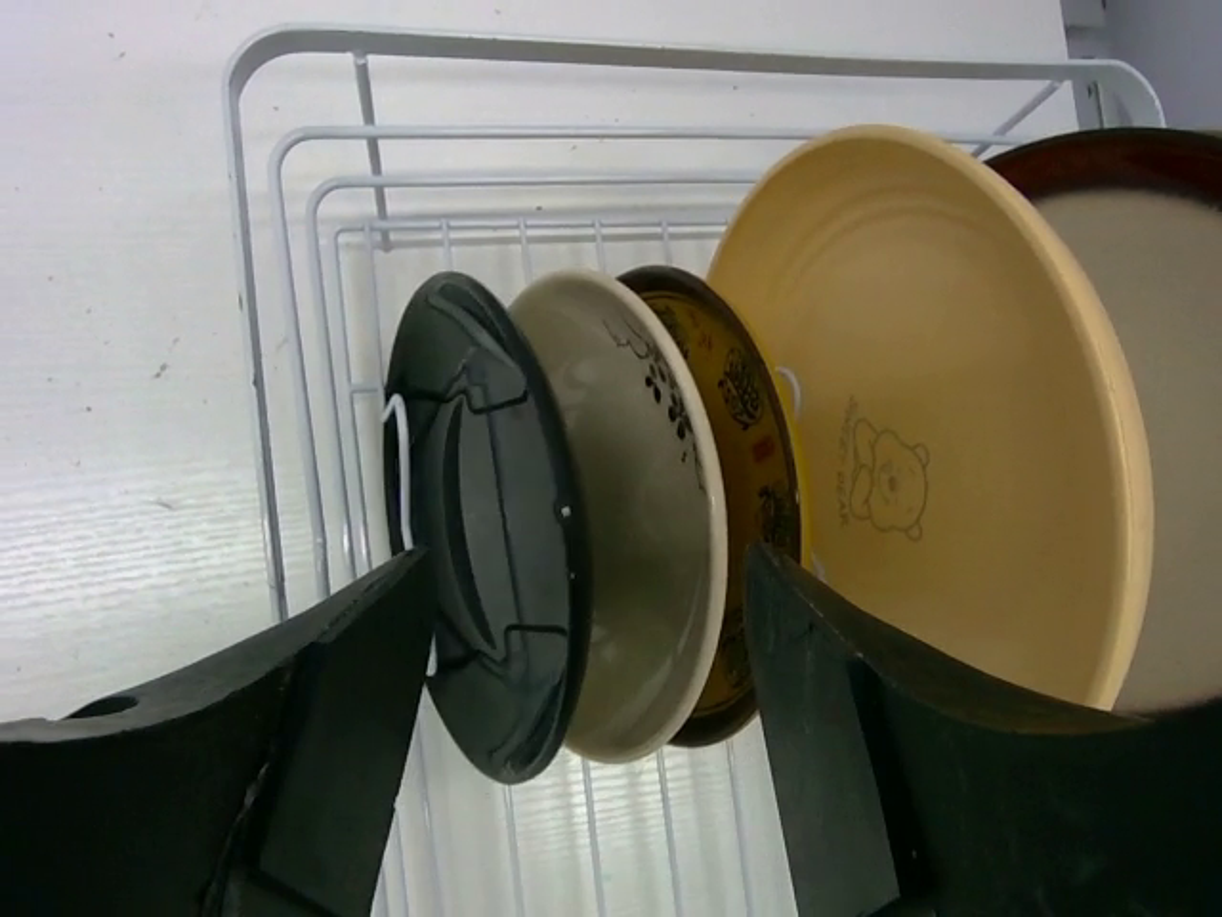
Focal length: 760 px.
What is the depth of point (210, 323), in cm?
29.0
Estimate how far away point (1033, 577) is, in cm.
17.0
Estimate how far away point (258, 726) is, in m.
0.07
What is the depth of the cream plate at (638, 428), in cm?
20.8
